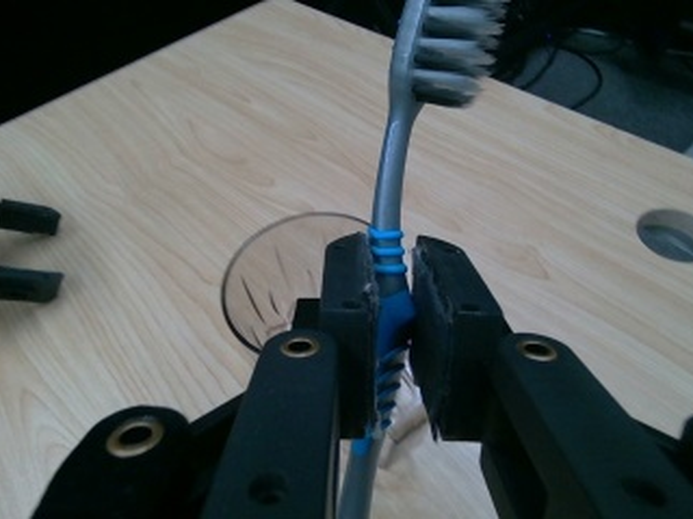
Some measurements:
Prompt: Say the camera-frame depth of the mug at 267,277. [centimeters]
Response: Roughly 22.8 centimeters

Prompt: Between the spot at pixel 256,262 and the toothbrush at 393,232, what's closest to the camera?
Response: The toothbrush at 393,232

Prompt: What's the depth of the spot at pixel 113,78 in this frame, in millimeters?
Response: Roughly 523 millimeters

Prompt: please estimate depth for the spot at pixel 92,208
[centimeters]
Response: Roughly 39.1 centimeters

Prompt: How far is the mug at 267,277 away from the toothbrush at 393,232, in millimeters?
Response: Roughly 140 millimeters

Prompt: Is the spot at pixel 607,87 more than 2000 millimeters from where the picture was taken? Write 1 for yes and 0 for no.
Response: 0

